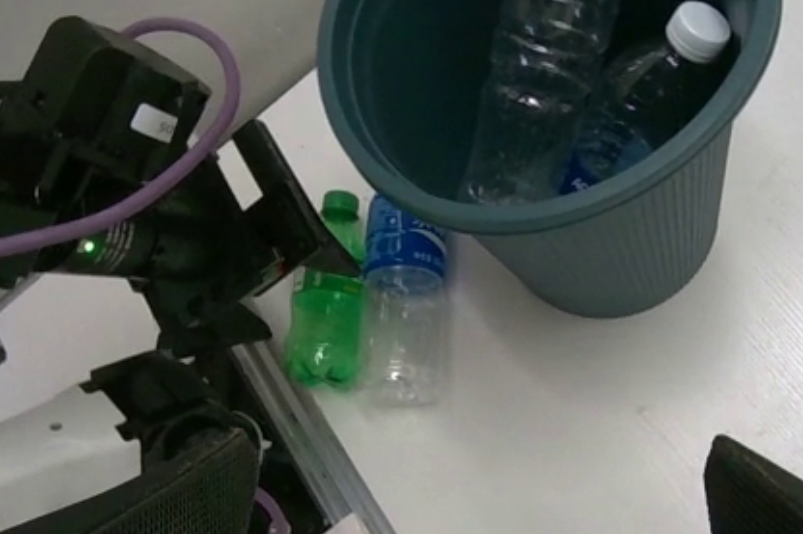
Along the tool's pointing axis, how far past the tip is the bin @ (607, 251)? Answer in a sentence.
The forward offset of the bin from the gripper's fingertips along the approach axis is 226 millimetres.

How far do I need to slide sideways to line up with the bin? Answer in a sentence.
The lateral offset of the bin from the gripper fingertips is 58 millimetres to the right.

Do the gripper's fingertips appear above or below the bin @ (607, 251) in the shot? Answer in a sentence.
The gripper's fingertips appear below the bin @ (607, 251) in the shot.

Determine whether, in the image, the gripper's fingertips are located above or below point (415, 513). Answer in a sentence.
In the image, the gripper's fingertips are above point (415, 513).

